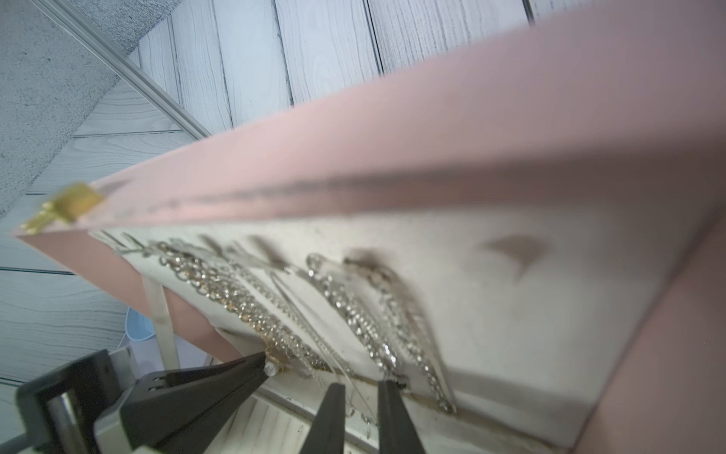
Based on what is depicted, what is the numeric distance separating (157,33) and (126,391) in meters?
0.66

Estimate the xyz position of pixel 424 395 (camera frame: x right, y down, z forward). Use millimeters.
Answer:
(26, 57, 100)

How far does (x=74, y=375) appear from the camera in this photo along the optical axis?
0.12 meters

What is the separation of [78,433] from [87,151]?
0.69 meters

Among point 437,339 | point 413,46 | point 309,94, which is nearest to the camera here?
point 437,339

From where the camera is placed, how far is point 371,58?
1.343 feet

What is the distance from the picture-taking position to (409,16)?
356mm

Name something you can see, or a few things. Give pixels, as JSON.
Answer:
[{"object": "silver jewelry chain", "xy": [361, 326]}]

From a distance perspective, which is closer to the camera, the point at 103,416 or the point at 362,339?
the point at 362,339

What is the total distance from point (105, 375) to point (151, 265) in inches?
2.50

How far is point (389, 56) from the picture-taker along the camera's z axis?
0.40 meters

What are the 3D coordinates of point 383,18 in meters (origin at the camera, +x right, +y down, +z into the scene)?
(0.035, -0.300, 0.368)

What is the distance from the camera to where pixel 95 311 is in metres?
0.52

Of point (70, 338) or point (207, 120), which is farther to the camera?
point (207, 120)

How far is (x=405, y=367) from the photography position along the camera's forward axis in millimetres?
92

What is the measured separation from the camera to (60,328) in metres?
0.48

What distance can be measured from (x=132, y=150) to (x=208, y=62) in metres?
0.28

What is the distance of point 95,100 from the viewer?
0.55 m
